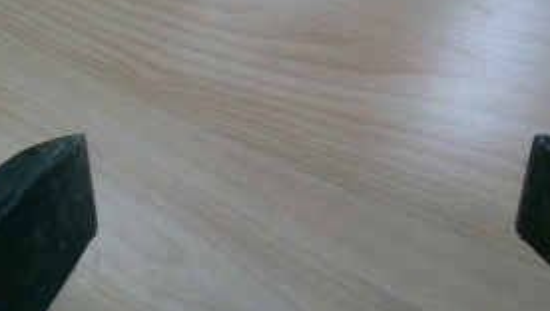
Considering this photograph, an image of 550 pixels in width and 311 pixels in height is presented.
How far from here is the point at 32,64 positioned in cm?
18.4

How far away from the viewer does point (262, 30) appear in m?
0.21

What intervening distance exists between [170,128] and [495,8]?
186 mm

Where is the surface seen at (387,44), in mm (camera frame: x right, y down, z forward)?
(54, -53, 204)

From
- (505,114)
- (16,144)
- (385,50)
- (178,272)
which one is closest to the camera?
(178,272)

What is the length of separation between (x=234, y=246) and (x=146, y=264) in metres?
0.03

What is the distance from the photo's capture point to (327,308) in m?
0.12

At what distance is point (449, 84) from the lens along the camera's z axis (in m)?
0.19

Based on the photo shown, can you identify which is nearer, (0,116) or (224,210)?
(224,210)

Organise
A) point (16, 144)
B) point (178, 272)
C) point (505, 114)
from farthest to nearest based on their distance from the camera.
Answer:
point (505, 114), point (16, 144), point (178, 272)

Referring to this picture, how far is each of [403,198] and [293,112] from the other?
0.174 ft

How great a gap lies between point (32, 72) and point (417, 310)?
17.3 cm

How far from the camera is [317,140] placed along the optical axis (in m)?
0.16

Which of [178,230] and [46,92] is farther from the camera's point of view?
[46,92]

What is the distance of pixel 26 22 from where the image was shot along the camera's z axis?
0.669 feet

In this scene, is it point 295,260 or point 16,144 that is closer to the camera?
point 295,260

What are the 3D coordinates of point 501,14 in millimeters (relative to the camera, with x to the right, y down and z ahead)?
(120, -75, 226)

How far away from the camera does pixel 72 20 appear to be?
0.680 ft

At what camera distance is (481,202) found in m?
0.15

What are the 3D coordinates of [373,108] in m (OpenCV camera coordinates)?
(0.040, -0.019, 0.175)

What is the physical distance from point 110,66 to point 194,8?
0.06 metres

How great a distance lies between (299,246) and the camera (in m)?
0.14
